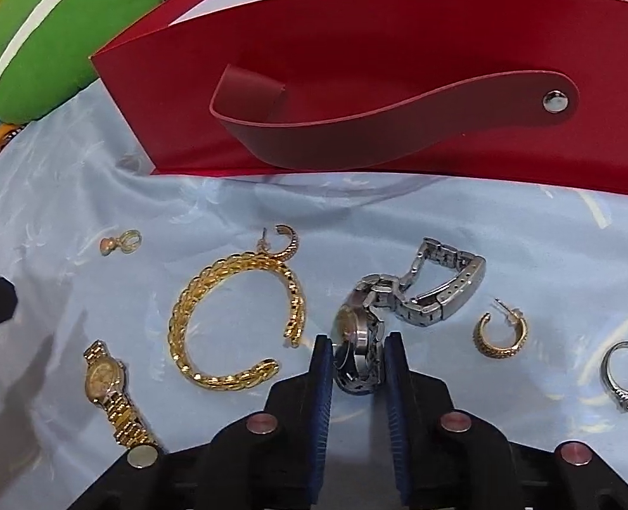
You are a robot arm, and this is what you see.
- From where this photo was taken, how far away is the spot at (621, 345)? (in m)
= 0.101
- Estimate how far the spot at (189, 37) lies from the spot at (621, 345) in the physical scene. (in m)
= 0.210
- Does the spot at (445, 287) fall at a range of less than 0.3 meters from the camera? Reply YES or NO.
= YES
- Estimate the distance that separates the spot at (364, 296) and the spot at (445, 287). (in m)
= 0.029
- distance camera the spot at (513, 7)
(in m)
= 0.096
